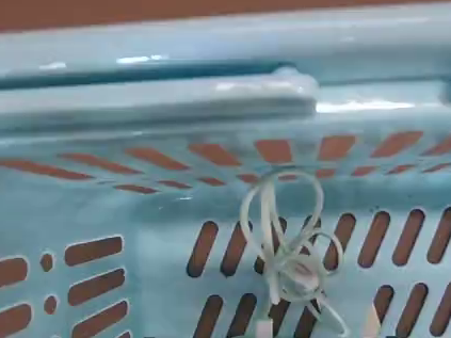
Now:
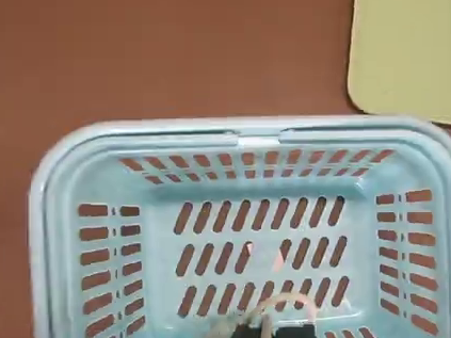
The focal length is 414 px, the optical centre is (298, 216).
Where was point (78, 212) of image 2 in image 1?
out of view
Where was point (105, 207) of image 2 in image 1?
[15, 261]
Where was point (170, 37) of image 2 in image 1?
out of view
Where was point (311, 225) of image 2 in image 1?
[431, 260]
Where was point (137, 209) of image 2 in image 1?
[117, 241]
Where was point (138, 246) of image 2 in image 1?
[123, 307]
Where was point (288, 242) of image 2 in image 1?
[388, 290]
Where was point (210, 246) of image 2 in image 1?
[250, 298]
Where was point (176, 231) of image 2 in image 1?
[191, 273]
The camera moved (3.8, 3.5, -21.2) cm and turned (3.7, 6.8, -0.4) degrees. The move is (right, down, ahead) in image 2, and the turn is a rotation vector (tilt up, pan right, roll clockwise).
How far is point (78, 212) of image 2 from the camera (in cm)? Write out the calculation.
In image 1: out of view, so can't triangulate
Depth ≈ 31.6 cm
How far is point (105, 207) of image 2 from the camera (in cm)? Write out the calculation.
In image 1: (15, 261)
Lens distortion: small
With the camera's turn undone = (15, 261) rotated by (-3.7, -6.8, 0.4) degrees = (-68, 292)
Shift in x = -68 - 105 = -173 px
Pixels from centre = -68 - 298 = -366 px
Depth = (focal length · move right - pixels from centre · move ahead) / shift = (414 · 3.8 - (-366) · (-21.2)) / (-173) = (1573.2 - 7759.2) / (-173) = -6186 / (-173) = 35.8 cm
